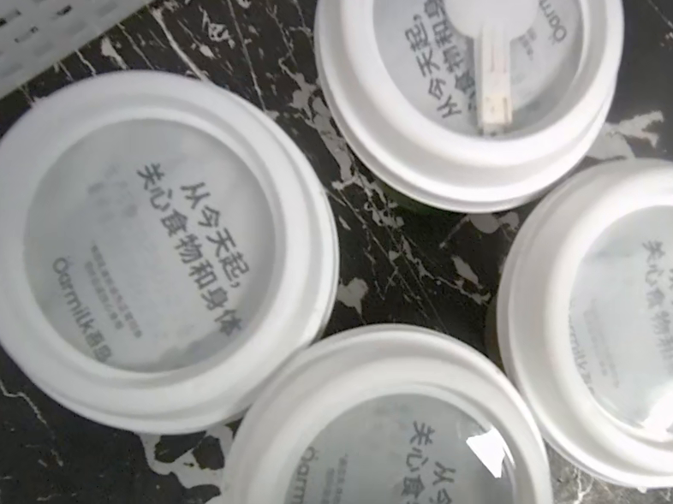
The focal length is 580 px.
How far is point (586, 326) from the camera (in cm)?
12.7
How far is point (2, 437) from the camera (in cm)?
17.6
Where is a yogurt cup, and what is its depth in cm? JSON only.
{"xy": [152, 238], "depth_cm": 12.2}
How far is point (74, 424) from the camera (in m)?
0.179
